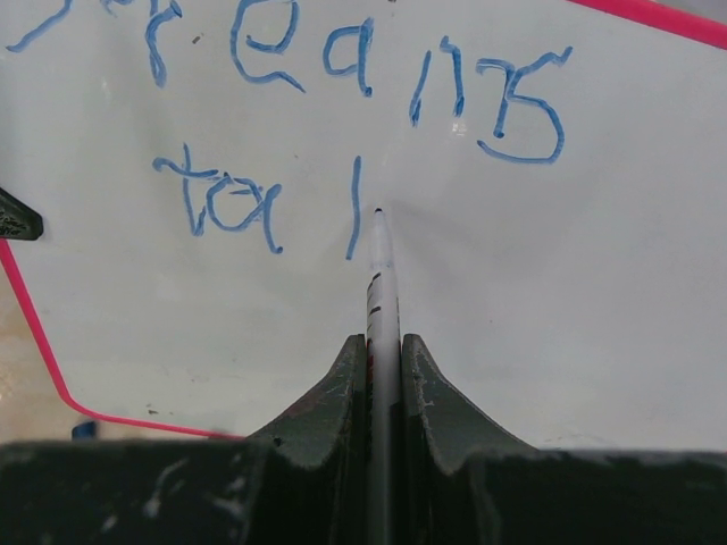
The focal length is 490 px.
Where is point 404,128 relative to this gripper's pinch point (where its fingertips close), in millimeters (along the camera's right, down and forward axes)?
(7, -72, 23)

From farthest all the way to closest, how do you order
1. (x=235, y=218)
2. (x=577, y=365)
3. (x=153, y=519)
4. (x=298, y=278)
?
(x=577, y=365)
(x=298, y=278)
(x=235, y=218)
(x=153, y=519)

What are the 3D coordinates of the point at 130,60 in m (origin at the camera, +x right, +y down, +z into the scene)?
(-0.076, -0.070, 0.167)

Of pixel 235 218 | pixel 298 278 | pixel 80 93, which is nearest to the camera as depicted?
pixel 80 93

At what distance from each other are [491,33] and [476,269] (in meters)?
0.098

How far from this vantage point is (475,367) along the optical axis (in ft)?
0.858

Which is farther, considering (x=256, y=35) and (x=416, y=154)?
(x=416, y=154)

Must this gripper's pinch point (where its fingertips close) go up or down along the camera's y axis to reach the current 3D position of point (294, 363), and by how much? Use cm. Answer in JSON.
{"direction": "down", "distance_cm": 2.9}

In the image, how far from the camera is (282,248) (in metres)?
0.216

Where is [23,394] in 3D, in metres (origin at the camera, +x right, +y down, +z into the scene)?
(-0.226, 0.081, 0.342)

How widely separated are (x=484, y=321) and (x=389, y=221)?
0.075 metres

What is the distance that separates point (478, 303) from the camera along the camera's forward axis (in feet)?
0.746

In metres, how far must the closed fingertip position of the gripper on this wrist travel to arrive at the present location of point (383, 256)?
0.033

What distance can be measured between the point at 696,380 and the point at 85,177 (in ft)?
1.014

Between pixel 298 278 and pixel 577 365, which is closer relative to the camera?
pixel 298 278

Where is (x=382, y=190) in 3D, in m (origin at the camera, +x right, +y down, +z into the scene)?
(0.008, -0.032, 0.190)

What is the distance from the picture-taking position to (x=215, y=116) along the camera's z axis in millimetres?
177

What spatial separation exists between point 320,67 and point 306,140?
0.027m

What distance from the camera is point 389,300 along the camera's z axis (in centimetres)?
15.2

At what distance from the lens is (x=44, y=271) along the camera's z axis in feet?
0.789

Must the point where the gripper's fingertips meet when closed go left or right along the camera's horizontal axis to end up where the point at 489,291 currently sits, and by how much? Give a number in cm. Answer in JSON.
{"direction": "right", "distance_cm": 5.0}

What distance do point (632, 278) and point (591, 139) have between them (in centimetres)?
7.5

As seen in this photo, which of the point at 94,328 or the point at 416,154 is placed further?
the point at 94,328

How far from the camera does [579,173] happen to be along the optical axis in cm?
17.5

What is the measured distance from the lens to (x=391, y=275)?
161mm

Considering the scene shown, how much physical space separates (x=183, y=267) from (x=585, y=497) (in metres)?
0.223

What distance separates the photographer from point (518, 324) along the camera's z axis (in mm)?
234
